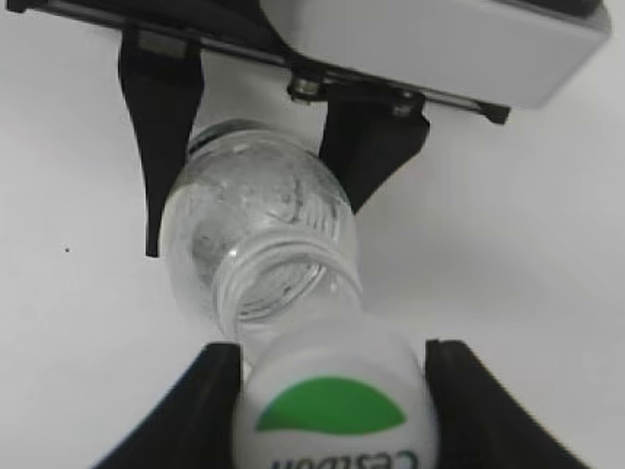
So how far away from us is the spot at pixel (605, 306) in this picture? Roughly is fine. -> About 36 centimeters.
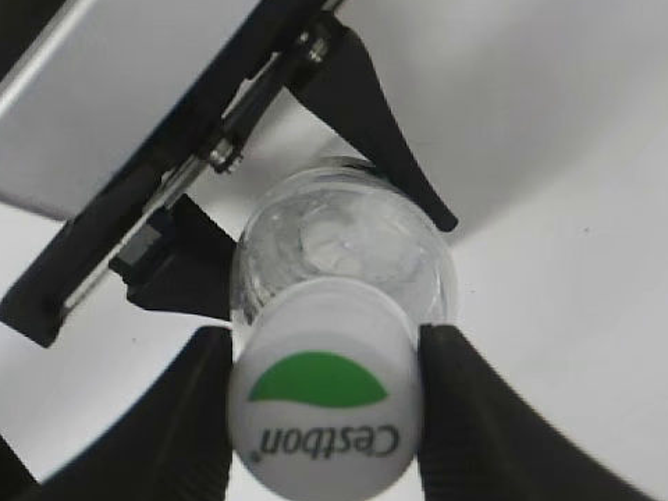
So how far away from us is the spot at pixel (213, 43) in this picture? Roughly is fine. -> About 12 centimeters.
